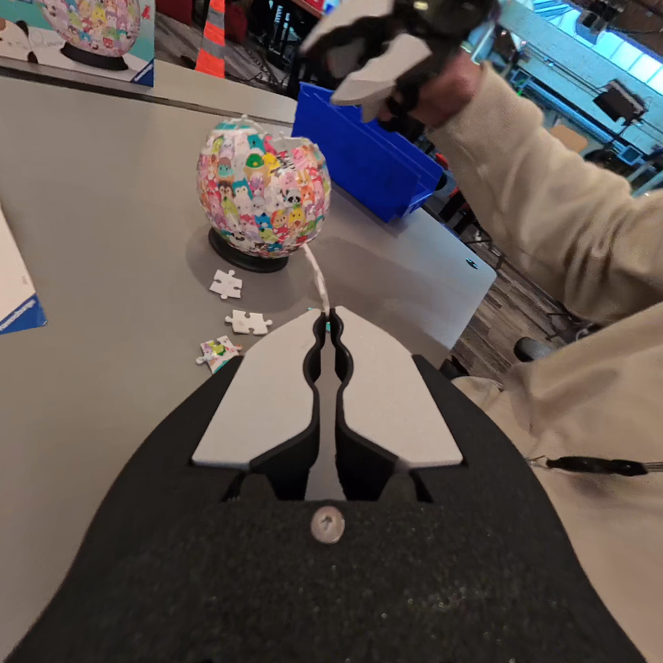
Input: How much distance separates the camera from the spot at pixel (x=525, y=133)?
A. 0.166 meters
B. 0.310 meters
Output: B
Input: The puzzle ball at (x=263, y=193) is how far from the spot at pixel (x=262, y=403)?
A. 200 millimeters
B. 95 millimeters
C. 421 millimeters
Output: A
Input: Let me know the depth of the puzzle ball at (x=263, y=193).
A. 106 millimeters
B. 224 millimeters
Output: B
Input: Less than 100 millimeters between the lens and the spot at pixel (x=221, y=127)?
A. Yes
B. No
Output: B
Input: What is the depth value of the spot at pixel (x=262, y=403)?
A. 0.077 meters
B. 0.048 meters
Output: A
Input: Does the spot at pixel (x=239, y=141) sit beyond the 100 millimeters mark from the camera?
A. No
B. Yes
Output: B
